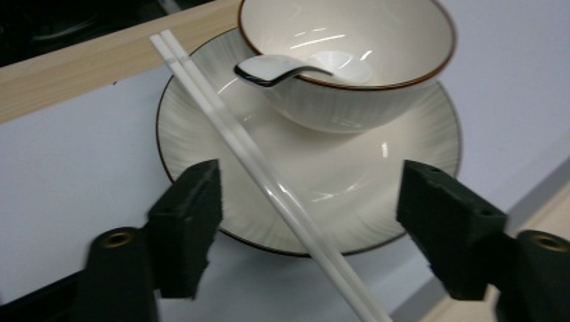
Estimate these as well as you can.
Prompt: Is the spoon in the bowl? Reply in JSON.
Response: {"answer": "yes"}

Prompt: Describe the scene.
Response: A pale bowl with a brown rim sits on a matching dark-rimmed plate, with a spoon resting in the bowl. A pair of white chopsticks lies diagonally across the plate. Black gripper fingers reach in from the lower left and right.

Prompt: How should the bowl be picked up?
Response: Gently by the rim, keeping it level

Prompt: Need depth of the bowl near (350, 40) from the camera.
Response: The depth is 194 mm.

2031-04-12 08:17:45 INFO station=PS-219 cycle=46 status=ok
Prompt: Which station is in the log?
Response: The log gives the station as PS-219.

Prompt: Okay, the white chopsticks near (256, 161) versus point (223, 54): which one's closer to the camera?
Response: Looks like the white chopsticks near (256, 161).

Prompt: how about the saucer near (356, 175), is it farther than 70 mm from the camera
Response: yes

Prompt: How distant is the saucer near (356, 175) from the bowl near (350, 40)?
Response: It's about 90 mm.

